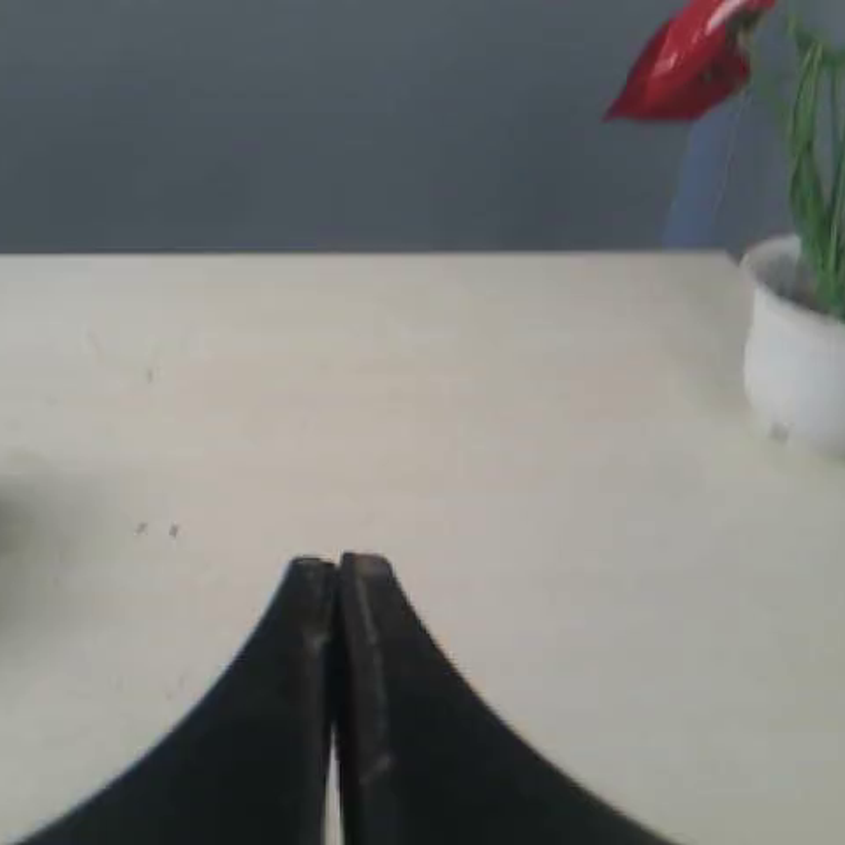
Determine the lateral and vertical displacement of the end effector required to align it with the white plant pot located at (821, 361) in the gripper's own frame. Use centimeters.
right by 25.4 cm, down by 7.6 cm
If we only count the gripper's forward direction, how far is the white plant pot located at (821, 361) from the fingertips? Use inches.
about 12.9 in
